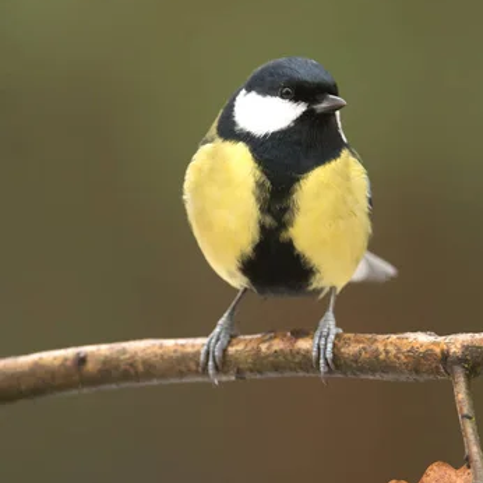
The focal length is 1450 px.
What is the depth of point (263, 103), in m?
0.40
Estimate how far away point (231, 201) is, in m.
0.39
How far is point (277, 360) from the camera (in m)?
0.39
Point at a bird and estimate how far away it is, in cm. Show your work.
Pixel: (281, 200)
Opposite edges: (281, 57), (323, 376)
Span in pixels = sqrt((323 - 281)^2 + (376 - 57)^2) = 322 px
Real span ≈ 8.8 cm
Depth = focal length * real span / span in pixels = 1450 * 8.8 / 322 = 39.6 cm
